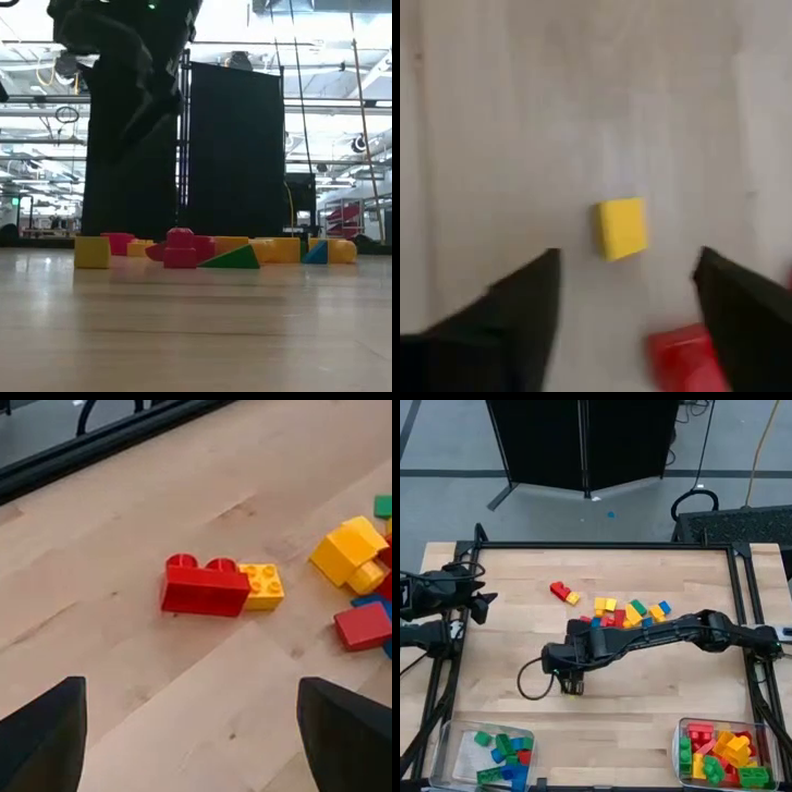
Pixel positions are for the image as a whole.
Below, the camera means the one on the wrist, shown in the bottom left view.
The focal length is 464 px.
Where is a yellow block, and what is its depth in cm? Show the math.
Position in the image: (264, 587)
Opposite edges: (262, 564), (262, 610)
Apparent size = 610 - 564 = 46 px
Physical size ≈ 3.7 cm
Distance from the camera = focal length × physical size / apparent size = 464 × 3.7 / 46 = 37.3 cm
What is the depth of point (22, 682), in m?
0.316
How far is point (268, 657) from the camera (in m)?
0.357
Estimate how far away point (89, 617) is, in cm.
35.0
